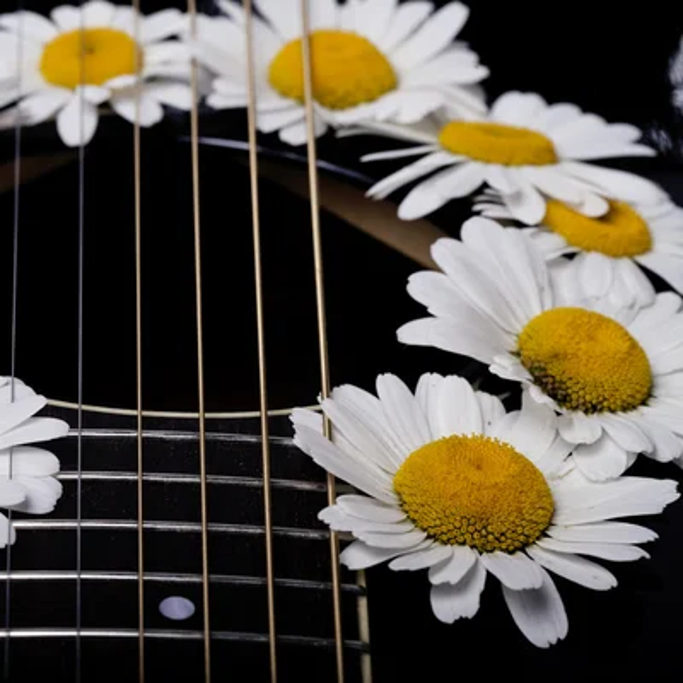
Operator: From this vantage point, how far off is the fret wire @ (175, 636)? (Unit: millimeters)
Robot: 277 mm
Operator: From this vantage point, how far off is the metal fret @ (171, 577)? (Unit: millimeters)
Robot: 286 mm
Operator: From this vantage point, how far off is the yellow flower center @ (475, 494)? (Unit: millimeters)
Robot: 284 mm
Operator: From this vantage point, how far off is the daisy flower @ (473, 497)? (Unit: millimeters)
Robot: 284 mm
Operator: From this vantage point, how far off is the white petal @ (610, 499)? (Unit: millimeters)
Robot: 293 mm
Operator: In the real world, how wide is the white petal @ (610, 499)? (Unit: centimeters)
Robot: 0.6 cm
